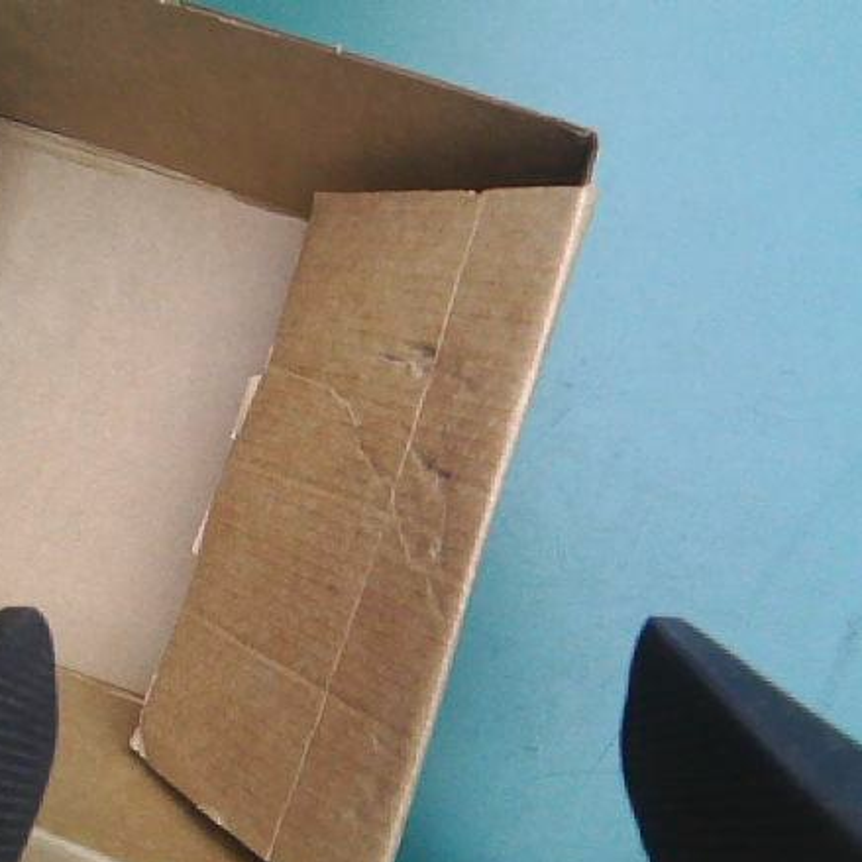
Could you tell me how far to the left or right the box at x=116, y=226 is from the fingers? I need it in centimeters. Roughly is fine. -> 8 cm left
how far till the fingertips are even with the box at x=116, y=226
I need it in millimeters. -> ~237 mm
